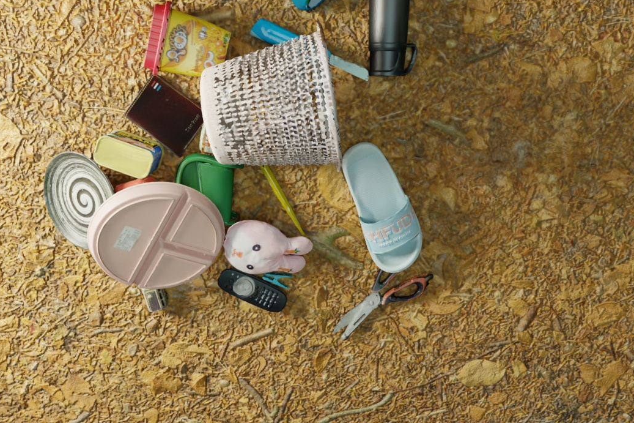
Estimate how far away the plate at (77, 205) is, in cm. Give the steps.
Endpoints: (94, 162), (61, 233)
Physical size ≈ 13.7 cm
Size in the image = sqrt((94 - 61)^2 + (233 - 162)^2) = 78 px
Focal length ≈ 560 px
Distance = focal length * physical size / size in the image = 560 * 13.7 / 78 = 98.4 cm
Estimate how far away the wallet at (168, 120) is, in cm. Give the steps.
Endpoints: (138, 93), (195, 136)
Physical size ≈ 12.5 cm
Size in the image = sqrt((195 - 138)^2 + (136 - 93)^2) = 71 px
Distance = focal length * physical size / size in the image = 560 * 12.5 / 71 = 98.6 cm
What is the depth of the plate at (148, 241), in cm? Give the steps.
Endpoints: (87, 235), (225, 235)
Physical size ≈ 23.3 cm
Size in the image = 225 - 87 = 138 px
Distance = focal length * physical size / size in the image = 560 * 23.3 / 138 = 94.6 cm
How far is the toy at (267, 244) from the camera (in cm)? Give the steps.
Endpoints: (225, 236), (305, 264)
Physical size ≈ 15.4 cm
Size in the image = sqrt((305 - 225)^2 + (264 - 236)^2) = 85 px
Distance = focal length * physical size / size in the image = 560 * 15.4 / 85 = 101.5 cm
